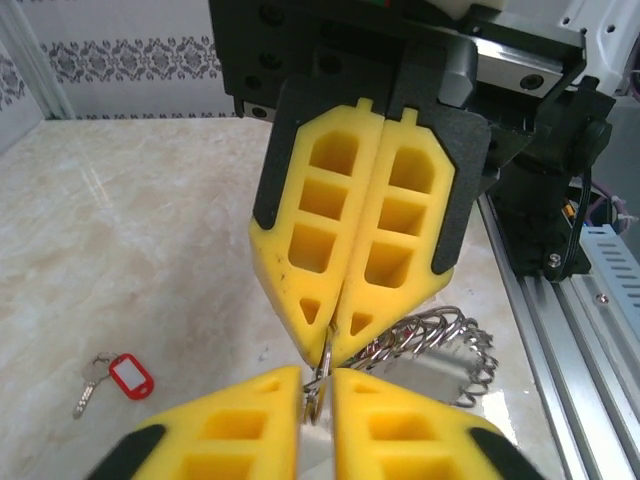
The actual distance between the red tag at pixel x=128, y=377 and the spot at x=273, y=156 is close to 0.297 m.
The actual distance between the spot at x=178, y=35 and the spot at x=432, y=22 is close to 0.676 m.
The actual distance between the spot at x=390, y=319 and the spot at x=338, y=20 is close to 0.076 m.
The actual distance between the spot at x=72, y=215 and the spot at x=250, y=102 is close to 0.453 m.
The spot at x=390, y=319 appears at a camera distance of 0.097 m.
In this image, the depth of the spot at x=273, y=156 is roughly 0.096 m.
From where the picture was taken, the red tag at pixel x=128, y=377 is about 0.321 m away.
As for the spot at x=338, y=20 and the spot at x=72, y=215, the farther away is the spot at x=72, y=215.
